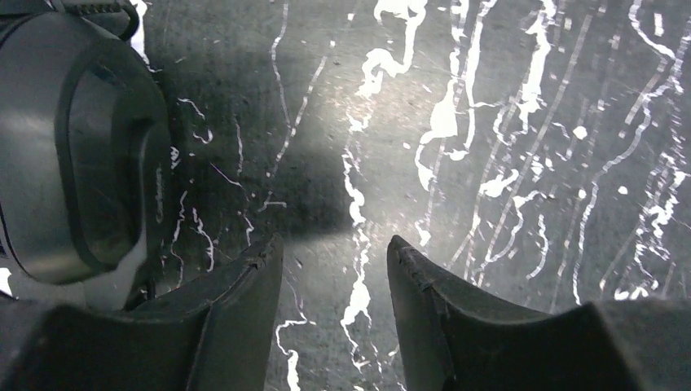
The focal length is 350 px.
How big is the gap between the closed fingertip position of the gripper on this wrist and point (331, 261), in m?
0.045

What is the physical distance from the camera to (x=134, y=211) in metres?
0.120

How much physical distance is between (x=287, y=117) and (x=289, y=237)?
61 mm

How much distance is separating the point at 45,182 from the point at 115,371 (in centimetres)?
8.1

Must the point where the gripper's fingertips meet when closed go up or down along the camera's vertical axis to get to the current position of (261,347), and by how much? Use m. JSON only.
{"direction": "down", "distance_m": 0.029}

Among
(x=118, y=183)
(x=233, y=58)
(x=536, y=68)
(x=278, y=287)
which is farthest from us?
(x=536, y=68)

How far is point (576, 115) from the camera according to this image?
189mm

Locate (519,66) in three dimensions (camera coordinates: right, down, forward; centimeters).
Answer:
(9.2, -6.7, 17.7)

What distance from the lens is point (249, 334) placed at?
0.311 ft

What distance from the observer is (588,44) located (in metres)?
0.179

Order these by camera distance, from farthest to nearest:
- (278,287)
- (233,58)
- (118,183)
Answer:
1. (233,58)
2. (278,287)
3. (118,183)

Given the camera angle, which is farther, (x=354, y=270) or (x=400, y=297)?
(x=354, y=270)

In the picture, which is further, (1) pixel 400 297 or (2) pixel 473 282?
(2) pixel 473 282

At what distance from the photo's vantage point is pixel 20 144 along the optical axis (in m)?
0.095

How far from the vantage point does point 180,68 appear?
0.513ft

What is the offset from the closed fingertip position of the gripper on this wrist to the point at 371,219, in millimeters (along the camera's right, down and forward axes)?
(19, -7, 39)

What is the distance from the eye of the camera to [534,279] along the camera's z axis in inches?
8.38

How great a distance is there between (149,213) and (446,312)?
0.109m

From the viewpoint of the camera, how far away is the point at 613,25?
0.586ft

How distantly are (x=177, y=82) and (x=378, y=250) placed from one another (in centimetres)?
12.9

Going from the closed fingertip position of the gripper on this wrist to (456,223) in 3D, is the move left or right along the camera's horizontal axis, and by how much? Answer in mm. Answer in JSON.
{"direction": "right", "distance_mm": 68}

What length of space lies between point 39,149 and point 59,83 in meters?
0.020

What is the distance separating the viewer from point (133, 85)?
0.121 m

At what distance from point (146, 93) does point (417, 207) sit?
13.6cm

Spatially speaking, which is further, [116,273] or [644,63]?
[644,63]

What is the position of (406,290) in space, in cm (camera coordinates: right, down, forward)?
(2.0, 2.7, 10.6)

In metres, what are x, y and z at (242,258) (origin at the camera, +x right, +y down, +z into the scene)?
(-0.030, 0.019, 0.111)
